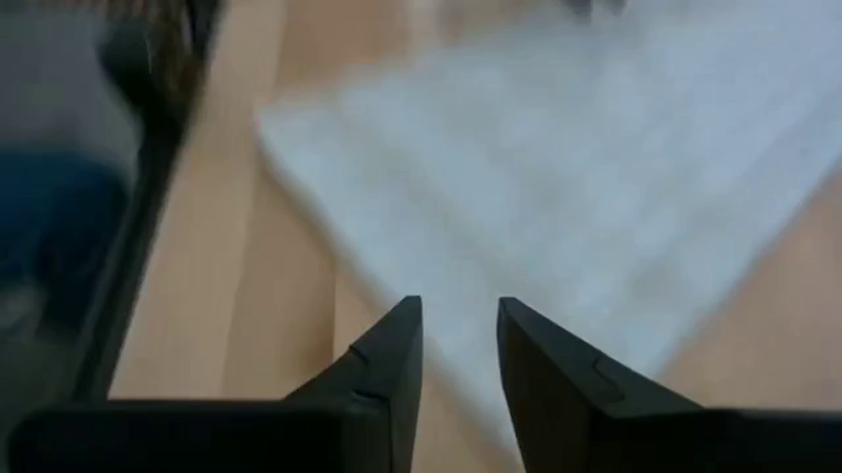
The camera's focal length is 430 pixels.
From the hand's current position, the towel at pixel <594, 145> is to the right.
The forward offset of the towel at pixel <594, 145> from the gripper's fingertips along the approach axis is 17.0 centimetres.
